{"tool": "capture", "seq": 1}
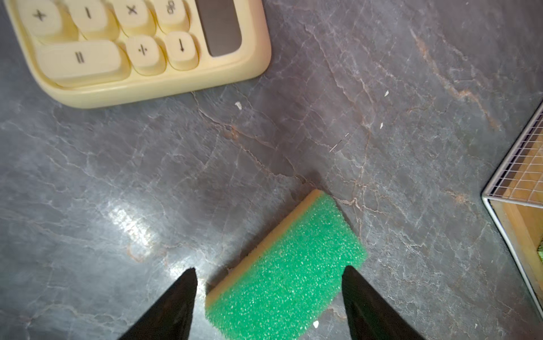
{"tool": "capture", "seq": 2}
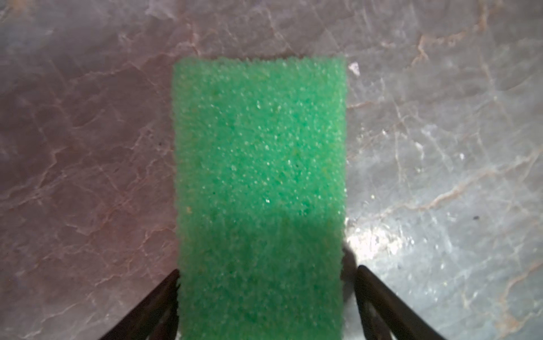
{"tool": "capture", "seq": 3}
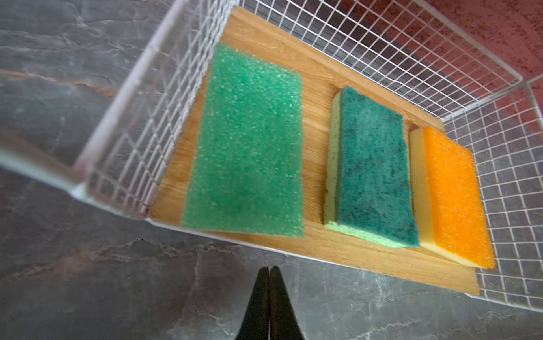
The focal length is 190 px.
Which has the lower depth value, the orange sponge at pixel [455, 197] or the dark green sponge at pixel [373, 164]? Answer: The dark green sponge.
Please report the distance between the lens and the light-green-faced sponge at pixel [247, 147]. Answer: It's roughly 11.9cm from the lens.
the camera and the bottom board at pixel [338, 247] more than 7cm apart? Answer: yes
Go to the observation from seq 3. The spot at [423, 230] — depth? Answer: Close to 16.8cm.
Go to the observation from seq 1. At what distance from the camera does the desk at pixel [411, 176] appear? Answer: Its depth is about 20.0cm.
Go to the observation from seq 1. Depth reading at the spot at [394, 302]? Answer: Approximately 20.2cm.
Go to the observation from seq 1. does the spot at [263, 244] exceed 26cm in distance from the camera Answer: no
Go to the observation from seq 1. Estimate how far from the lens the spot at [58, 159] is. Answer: Close to 11.3cm.
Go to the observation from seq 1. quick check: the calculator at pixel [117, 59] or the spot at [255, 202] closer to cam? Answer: The calculator at pixel [117, 59], by the look of it.
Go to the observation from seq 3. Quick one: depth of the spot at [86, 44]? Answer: Somewhere near 13.4cm.
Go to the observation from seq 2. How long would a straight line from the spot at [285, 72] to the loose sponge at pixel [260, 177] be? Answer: My estimate is 4.7cm.
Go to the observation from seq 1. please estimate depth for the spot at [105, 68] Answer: Depth: 9.8cm.
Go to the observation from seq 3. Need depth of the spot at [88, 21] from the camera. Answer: Its depth is about 13.9cm.
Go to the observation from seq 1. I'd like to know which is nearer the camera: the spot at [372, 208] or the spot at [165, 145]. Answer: The spot at [165, 145] is the nearer one.
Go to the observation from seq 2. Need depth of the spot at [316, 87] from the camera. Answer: It's 9.1cm away.
